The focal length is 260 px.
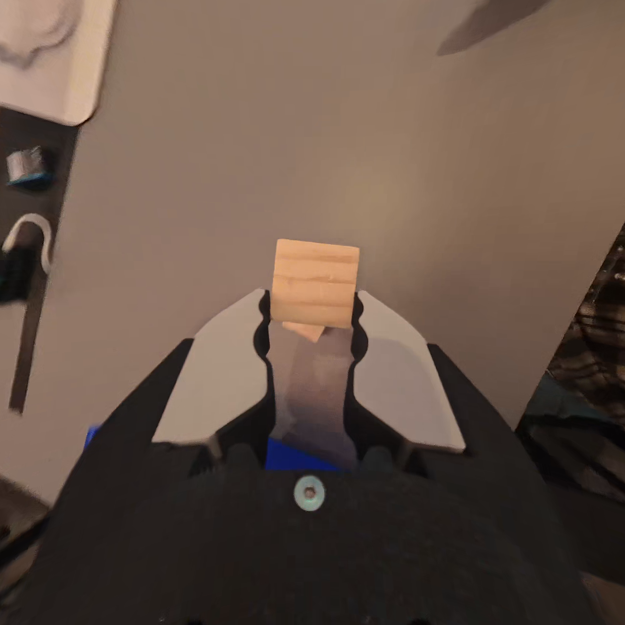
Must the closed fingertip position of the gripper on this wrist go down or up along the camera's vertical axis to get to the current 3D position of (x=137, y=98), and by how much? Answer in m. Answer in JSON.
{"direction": "up", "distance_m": 0.235}

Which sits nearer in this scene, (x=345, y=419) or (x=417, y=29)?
(x=345, y=419)

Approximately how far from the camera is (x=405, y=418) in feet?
0.221

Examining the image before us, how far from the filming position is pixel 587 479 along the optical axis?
553mm

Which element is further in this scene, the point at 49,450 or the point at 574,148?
the point at 49,450

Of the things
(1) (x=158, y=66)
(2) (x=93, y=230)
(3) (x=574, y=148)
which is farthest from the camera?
(2) (x=93, y=230)

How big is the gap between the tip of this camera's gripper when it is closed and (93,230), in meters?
0.340

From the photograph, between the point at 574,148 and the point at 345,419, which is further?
the point at 574,148

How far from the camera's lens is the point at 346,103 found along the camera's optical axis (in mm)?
264

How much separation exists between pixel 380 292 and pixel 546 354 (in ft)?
0.555

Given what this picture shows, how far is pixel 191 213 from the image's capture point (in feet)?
0.994

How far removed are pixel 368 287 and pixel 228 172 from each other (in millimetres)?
200

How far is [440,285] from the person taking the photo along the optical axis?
0.872ft

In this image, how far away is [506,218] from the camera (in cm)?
25.0

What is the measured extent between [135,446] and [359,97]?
0.329 metres

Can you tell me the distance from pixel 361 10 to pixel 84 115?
1.065 ft

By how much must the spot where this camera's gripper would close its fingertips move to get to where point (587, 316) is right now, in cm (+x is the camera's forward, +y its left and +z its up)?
(19.4, -35.5, -1.5)

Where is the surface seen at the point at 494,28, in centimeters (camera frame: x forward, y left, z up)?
(23.7, -16.4, 25.7)

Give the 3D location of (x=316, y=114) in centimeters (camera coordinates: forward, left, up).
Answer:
(27.0, -0.4, 20.4)

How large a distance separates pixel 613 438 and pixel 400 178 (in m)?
0.624

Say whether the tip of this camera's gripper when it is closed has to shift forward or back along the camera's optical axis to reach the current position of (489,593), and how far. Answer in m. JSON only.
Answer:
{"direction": "back", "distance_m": 0.105}

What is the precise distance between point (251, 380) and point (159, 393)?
0.025 m

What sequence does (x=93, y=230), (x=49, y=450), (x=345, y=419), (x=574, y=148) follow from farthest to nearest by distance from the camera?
(x=49, y=450), (x=93, y=230), (x=574, y=148), (x=345, y=419)

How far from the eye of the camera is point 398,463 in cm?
6.6

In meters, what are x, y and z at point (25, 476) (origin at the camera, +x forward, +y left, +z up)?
(0.384, 0.419, -0.240)

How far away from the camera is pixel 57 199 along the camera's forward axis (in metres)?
0.330

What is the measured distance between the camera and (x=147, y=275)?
32.0cm
